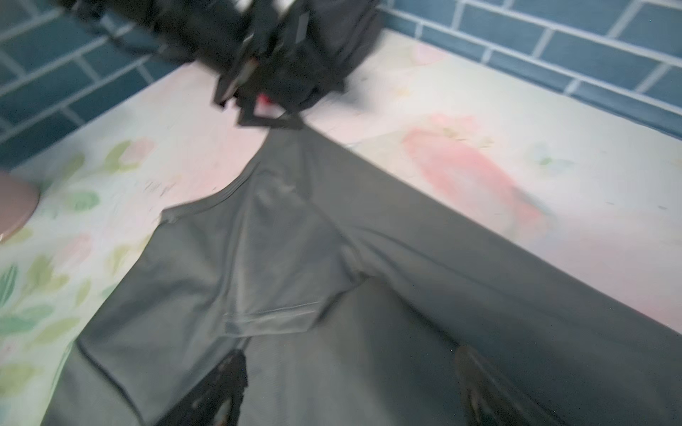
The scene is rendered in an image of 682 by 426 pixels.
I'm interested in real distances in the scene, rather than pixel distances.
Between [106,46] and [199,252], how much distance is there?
376 mm

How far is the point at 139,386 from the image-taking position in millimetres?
195

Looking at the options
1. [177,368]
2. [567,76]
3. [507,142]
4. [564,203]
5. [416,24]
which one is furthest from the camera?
[416,24]

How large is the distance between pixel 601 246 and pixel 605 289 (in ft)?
0.132

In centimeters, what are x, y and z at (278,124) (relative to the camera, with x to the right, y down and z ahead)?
(-8.1, -11.0, 28.8)

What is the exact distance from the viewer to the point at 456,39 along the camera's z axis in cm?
39.5

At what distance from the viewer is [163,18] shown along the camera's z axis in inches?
7.31

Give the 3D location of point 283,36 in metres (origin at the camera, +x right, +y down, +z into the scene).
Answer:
(-0.051, -0.140, 0.194)

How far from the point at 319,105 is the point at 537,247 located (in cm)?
30.1

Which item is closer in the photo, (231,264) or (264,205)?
(231,264)

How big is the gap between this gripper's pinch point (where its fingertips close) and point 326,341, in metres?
0.118

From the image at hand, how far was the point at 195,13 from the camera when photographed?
0.188 metres

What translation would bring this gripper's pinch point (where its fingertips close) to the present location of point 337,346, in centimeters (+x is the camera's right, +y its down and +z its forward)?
(-0.6, 4.7, 10.5)

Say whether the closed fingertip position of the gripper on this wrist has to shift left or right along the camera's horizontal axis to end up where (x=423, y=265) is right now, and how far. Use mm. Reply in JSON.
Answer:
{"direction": "right", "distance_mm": 74}

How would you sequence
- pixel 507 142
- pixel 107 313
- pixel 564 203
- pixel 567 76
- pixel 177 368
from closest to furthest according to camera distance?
pixel 177 368
pixel 107 313
pixel 564 203
pixel 507 142
pixel 567 76

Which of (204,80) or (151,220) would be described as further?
(204,80)

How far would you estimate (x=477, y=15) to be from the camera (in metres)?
0.357

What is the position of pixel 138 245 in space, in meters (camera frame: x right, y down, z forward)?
(-0.220, 0.023, 0.253)

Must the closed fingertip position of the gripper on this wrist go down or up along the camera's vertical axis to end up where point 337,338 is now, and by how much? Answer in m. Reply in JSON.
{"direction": "down", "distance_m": 0.042}

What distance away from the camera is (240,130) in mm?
323

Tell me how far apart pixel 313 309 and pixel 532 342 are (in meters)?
0.181

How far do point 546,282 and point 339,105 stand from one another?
0.301 meters

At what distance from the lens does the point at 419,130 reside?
0.306m

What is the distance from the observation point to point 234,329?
21.0cm

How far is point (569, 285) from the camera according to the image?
211 millimetres

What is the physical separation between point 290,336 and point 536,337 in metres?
0.201
